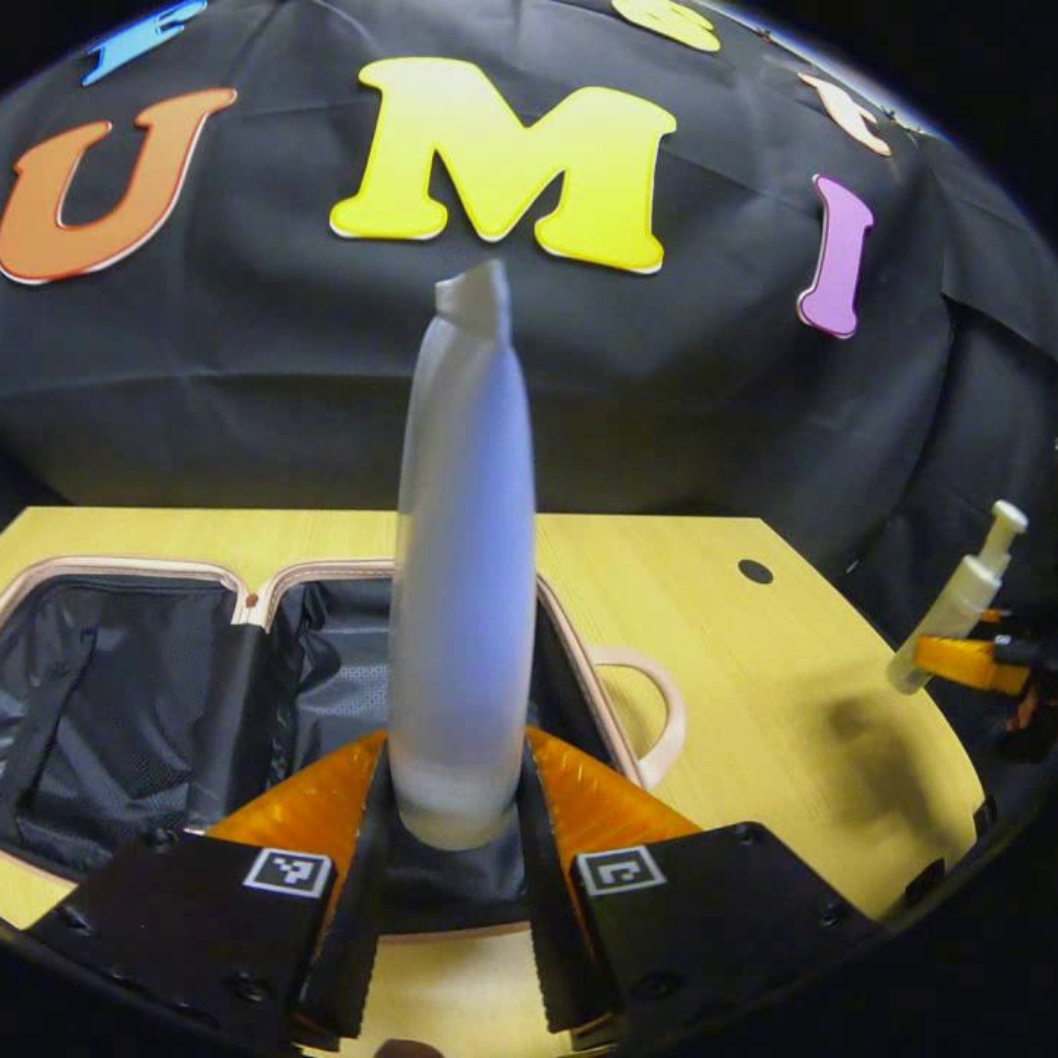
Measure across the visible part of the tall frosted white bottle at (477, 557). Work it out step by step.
Actual span ≈ 2.8 cm
Endpoints: (395, 553), (535, 560)
Apparent span = √((535 - 395)² + (560 - 553)²) = 140 px
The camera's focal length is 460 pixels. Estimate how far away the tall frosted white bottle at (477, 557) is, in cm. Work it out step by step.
Depth = focal length · actual span / apparent span = 460 · 2.8 / 140 = 9.2 cm
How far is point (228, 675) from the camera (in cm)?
23.7
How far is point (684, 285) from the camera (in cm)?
40.5
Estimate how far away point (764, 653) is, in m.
0.40
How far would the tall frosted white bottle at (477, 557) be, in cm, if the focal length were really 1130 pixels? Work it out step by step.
Depth = focal length · actual span / apparent span = 1130 · 2.8 / 140 = 22.6 cm
